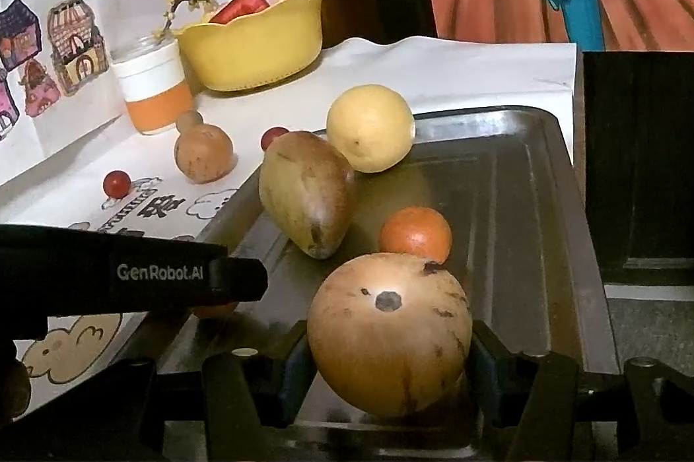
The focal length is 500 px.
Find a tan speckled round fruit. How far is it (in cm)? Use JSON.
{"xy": [389, 333], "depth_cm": 11.4}
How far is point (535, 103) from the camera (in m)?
0.36
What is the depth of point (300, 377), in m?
0.11
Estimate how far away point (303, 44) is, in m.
0.56
